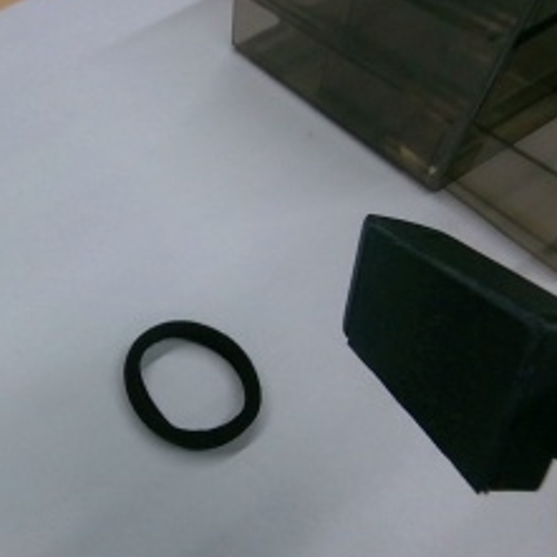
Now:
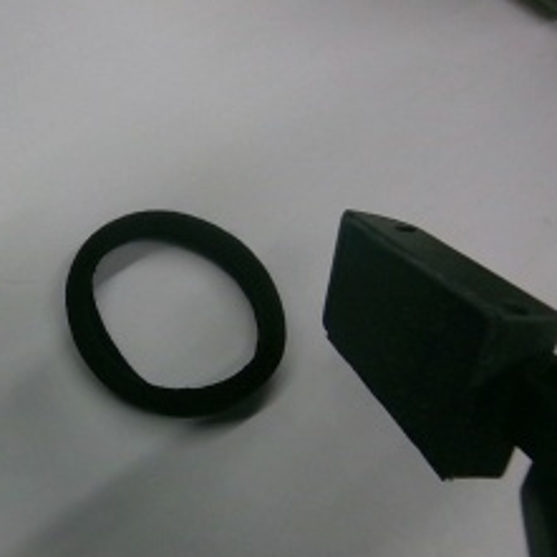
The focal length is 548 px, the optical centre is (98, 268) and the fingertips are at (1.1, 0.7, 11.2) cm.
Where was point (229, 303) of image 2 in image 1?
[226, 379]
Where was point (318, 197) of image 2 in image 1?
[286, 309]
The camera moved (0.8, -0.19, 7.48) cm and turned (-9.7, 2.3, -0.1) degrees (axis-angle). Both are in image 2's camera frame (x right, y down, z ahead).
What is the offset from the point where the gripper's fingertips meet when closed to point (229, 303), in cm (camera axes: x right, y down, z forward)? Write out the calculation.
Match in image 1: (226, 379)
Lens distortion: small
Without the rotation = (226, 379) rotated by (9.7, -2.3, 0.1) degrees = (201, 284)
Shift in x = 201 - 229 = -28 px
Pixels from centre = 201 - 98 = 103 px
Depth = (focal length * move right - pixels from centre * move ahead) / shift = (548 * 0.8 - 103 * 7.48) / (-28) = (438.4 - 770.44) / (-28) = -332.04 / (-28) = 11.9 cm
Right of the camera = (x - centre x) * depth / focal length = (229 - 98) * 11.9 / 548 = 2.8 cm
Down from the camera = (y - centre y) * depth / focal length = (303 - 268) * 11.9 / 548 = 0.8 cm
Offset = (right, down, depth) - fingertips = (2.8, 0.8, 11.9) - (1.1, 0.7, 11.2) = (1.7, 0.1, 0.7) cm
Between the fingers? maybe
